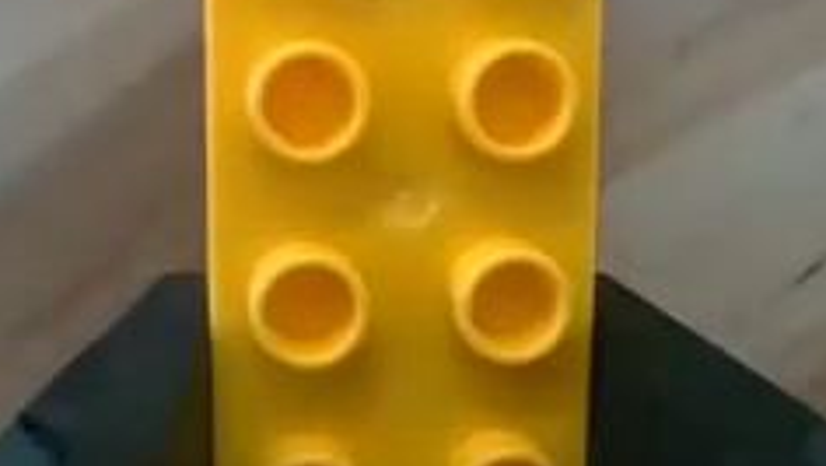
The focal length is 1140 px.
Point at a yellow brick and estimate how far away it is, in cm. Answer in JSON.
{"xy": [404, 176], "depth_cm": 8.9}
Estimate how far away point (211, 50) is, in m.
0.089
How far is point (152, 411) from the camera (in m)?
0.078
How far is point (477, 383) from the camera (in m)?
0.091
